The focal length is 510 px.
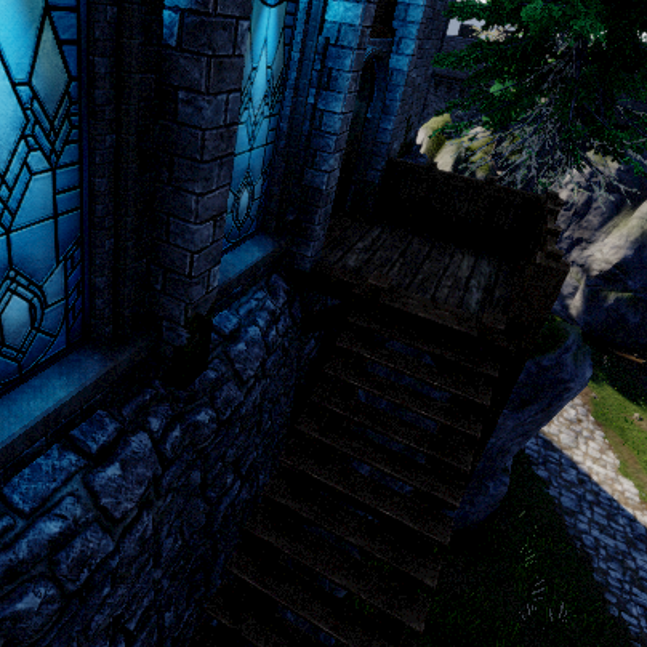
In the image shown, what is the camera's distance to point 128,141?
10.3 feet

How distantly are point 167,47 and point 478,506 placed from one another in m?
12.2

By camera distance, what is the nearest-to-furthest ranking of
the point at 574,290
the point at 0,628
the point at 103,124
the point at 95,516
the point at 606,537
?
the point at 103,124 → the point at 0,628 → the point at 95,516 → the point at 606,537 → the point at 574,290

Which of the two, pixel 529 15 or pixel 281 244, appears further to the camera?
pixel 529 15

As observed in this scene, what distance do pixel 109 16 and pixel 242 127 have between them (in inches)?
86.7

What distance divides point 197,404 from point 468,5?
29.6ft

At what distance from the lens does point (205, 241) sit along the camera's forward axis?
13.1 ft

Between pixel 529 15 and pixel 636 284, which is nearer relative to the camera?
pixel 529 15

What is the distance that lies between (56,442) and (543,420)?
414 inches

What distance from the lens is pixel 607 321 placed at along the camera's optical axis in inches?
977

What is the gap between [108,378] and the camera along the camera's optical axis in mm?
3891

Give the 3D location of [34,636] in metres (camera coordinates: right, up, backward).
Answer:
(-1.96, -2.08, -3.45)

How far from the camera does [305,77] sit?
18.0 ft

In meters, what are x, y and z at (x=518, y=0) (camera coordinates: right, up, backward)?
(3.64, 6.17, -9.70)

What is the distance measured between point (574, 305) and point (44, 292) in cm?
2609

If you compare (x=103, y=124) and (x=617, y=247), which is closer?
(x=103, y=124)

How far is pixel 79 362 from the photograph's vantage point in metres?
3.71

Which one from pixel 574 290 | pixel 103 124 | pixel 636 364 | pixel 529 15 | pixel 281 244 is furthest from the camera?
pixel 574 290

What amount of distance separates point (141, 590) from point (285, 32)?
5531 millimetres

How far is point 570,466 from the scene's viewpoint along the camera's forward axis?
17.5 metres

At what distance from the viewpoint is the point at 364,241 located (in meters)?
8.56

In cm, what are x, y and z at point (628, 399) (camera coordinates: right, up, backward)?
(1116, -265, -2144)

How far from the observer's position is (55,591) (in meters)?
3.48
